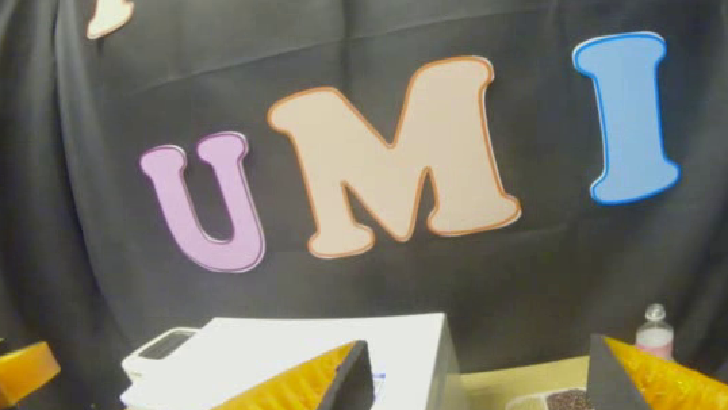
The distance from the surface at (110,230) to the surface at (313,253) is 540 mm.
In this image, the depth of the surface at (194,260) is roughly 856 mm.
Along the camera's viewing axis, the surface at (203,95) is 736 mm out.
